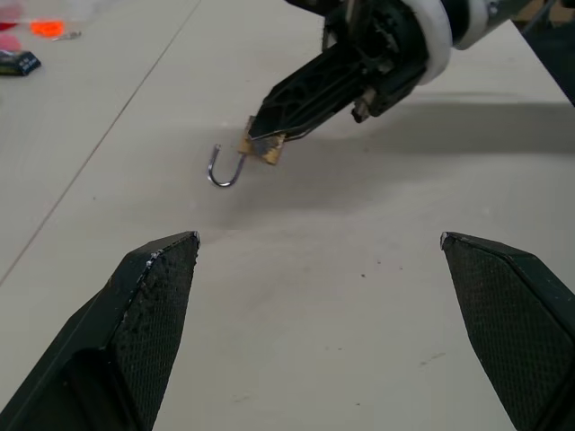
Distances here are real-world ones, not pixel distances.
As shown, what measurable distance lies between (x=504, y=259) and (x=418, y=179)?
0.150 metres

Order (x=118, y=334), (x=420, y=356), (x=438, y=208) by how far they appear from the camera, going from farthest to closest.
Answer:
(x=438, y=208) → (x=420, y=356) → (x=118, y=334)

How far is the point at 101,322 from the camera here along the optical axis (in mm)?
60

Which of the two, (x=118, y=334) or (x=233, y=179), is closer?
(x=118, y=334)

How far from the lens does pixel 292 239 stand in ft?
0.640

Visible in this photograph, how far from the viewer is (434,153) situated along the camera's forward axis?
0.231m

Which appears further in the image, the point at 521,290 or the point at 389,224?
the point at 389,224

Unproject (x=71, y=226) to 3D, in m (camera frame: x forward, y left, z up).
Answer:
(0.214, 0.131, -0.006)

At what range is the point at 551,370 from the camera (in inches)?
2.39

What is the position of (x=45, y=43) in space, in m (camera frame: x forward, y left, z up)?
(0.391, 0.270, 0.193)

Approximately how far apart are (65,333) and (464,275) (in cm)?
8.9

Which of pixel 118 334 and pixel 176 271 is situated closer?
pixel 118 334

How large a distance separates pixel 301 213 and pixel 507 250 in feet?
0.434

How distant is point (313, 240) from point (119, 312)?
0.459 feet

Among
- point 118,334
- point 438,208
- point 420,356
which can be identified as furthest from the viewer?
point 438,208

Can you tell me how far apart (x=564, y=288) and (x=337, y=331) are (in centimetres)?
10.6

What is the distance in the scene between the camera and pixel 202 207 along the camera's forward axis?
0.688ft

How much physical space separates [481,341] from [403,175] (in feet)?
0.494

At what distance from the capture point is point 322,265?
18.5 cm

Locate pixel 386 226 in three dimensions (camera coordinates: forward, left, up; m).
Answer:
(0.199, -0.056, -0.006)

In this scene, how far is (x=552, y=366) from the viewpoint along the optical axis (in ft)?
0.198

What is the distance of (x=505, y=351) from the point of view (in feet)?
0.238

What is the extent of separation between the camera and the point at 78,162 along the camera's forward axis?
252 millimetres
